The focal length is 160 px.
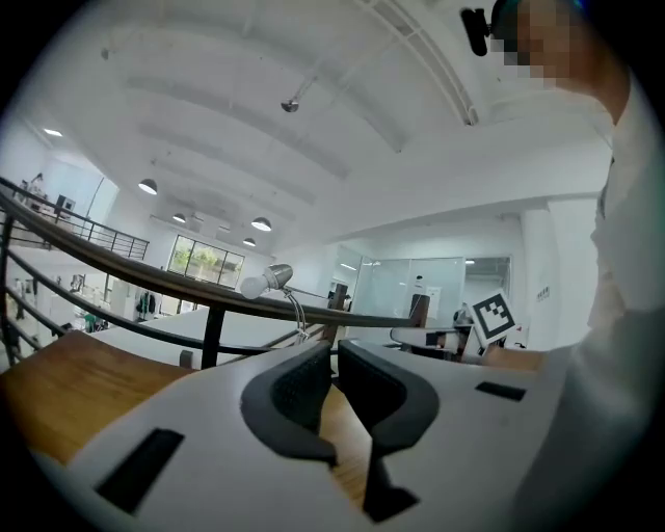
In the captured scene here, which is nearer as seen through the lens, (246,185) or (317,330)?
(317,330)

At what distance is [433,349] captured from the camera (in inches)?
7.87

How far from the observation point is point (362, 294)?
164.19 inches

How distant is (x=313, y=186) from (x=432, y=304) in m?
3.90

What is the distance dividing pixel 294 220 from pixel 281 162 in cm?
212.1

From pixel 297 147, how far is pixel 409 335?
11.720ft

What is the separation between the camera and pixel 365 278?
433.8 cm

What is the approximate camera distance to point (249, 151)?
2734mm

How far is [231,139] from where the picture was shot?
2.43 meters

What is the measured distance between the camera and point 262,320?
2051mm

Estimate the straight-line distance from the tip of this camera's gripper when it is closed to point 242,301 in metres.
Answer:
0.55

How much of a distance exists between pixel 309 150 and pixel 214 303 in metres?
3.32

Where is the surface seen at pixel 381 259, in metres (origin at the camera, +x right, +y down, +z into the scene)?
(1.410, -0.228, 4.396)

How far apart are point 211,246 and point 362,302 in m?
5.87

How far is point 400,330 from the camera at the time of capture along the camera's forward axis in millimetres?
228

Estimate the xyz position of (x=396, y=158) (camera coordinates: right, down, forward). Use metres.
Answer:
(1.085, -1.860, 2.264)

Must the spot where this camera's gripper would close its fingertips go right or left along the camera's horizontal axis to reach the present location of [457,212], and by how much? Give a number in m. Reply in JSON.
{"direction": "right", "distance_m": 1.323}

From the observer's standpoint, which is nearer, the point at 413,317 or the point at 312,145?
the point at 413,317

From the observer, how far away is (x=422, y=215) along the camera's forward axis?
1.66 meters

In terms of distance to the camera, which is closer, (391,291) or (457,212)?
(457,212)

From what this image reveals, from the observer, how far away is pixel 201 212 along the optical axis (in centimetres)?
459.6

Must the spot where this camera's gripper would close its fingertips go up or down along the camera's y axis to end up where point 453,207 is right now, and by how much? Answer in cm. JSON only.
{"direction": "up", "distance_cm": 69.0}

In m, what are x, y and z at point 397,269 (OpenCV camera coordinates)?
(1.683, 0.065, 3.920)

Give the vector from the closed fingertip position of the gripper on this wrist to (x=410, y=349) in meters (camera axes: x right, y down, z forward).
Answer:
(0.115, 0.077, 0.107)

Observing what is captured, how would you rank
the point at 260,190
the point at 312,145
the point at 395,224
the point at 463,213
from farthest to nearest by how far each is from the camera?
the point at 260,190 > the point at 312,145 > the point at 395,224 > the point at 463,213

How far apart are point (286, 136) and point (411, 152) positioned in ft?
7.48

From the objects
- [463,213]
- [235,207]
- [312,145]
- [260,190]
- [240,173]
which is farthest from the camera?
[235,207]
